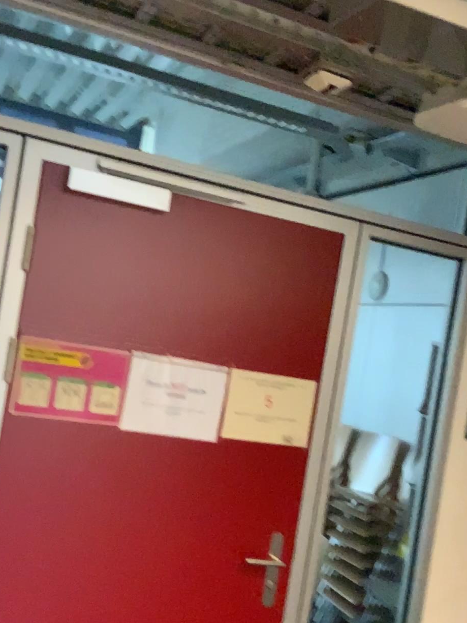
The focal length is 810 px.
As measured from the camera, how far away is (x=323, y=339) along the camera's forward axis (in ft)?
8.33

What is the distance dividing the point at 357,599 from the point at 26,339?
282 cm

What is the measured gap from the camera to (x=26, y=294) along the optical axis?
2222 mm

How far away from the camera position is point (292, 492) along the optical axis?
2514 mm

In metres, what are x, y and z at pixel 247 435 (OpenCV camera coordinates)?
(0.04, 0.37, 2.45)

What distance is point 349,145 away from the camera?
4.15 metres

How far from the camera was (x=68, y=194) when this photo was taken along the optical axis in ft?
7.40

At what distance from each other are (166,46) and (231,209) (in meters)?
0.67

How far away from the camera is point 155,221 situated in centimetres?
234

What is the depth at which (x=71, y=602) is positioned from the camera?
226 centimetres

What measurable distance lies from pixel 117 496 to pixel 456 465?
46.0 inches

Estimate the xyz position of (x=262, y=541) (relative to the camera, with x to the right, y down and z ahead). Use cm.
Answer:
(9, 71, 248)

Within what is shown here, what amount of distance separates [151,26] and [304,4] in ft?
1.37

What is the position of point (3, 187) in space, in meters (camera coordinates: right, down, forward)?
(-0.61, -0.33, 2.21)

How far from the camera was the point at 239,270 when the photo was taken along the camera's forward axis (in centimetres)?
244

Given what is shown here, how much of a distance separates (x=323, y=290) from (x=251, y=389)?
1.28ft

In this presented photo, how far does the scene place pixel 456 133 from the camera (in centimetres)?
182
